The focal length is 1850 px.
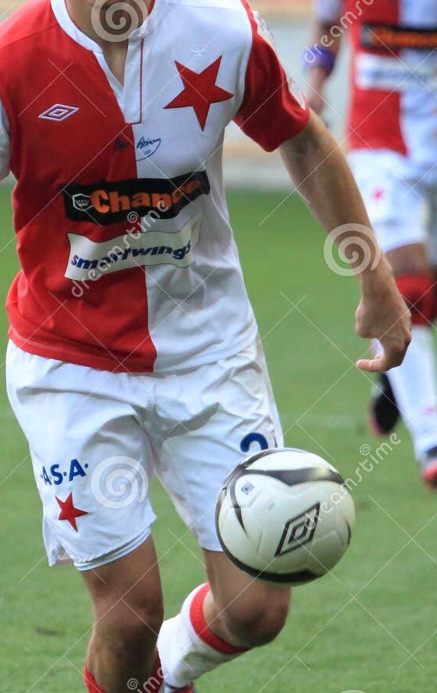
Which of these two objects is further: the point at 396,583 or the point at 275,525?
the point at 396,583

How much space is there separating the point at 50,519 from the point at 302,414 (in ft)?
16.4

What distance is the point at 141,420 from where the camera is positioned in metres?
3.88

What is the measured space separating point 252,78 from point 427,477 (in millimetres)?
3670

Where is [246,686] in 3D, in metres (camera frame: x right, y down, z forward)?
(0.08, 0.94, 5.09)

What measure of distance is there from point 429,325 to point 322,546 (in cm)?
406

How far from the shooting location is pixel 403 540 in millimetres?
6637

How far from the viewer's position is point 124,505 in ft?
12.3

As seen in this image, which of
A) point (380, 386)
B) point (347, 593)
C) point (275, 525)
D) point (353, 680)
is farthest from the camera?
point (380, 386)

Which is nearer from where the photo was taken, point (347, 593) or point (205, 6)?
point (205, 6)

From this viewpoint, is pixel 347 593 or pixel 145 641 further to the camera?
pixel 347 593

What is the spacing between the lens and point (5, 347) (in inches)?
410

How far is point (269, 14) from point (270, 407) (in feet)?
48.0

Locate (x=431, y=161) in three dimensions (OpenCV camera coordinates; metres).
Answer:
(0.90, -0.78, 7.82)

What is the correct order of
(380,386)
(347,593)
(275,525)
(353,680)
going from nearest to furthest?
(275,525)
(353,680)
(347,593)
(380,386)

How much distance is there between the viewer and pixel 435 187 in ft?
25.7

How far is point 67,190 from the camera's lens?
379cm

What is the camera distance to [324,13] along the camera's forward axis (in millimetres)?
8020

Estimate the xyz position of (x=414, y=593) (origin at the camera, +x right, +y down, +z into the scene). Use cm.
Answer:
(63, 80, 599)

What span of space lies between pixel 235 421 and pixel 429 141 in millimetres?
4183

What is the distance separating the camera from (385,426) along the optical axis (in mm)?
7836

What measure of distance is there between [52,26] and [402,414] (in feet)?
13.4

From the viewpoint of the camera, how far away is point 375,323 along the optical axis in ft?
13.1
